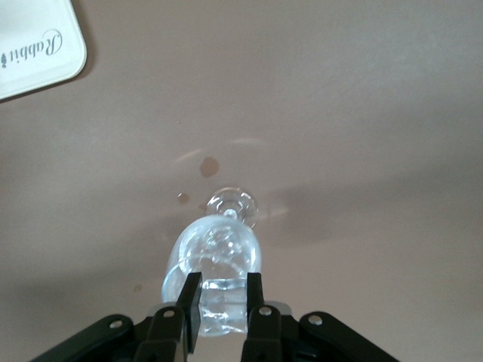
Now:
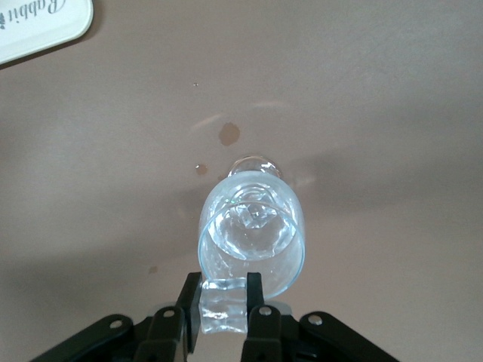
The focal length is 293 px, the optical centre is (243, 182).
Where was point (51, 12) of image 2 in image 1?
[49, 54]
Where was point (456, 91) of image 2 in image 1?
[418, 134]
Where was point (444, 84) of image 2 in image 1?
[407, 127]
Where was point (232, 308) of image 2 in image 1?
moved
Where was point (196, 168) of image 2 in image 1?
[178, 197]
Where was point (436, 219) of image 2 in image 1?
[400, 249]
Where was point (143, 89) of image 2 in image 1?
[131, 124]
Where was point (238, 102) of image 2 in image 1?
[218, 139]
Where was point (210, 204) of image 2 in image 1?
[181, 243]
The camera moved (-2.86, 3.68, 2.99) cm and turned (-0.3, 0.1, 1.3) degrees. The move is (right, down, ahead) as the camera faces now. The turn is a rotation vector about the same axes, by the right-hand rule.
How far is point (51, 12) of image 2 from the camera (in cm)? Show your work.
Same point in image 1: (49, 54)
Lens distortion: small
Corrected for the turn = (49, 54) rotated by (0.3, -0.1, -1.3) degrees = (45, 56)
Parallax in y = 56 - 12 = 44 px
Pixels from centre = 56 - 182 = -126 px
Depth = (focal length * move down - pixels from centre * move ahead) / parallax = (293 * 3.68 - (-126) * 2.99) / 44 = (1078.24 - (-376.74)) / 44 = 1454.98 / 44 = 33.1 cm
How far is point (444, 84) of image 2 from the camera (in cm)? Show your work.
Same point in image 1: (407, 127)
Lens distortion: small
Corrected for the turn = (407, 127) rotated by (0.3, -0.1, -1.3) degrees = (405, 122)
Parallax in x = 405 - 444 = -39 px
Pixels from centre = 405 - 243 = 162 px
Depth = (focal length * move right - pixels from centre * move ahead) / parallax = (293 * (-2.86) - 162 * 2.99) / (-39) = (-837.98 - 484.38) / (-39) = -1322.36 / (-39) = 33.9 cm
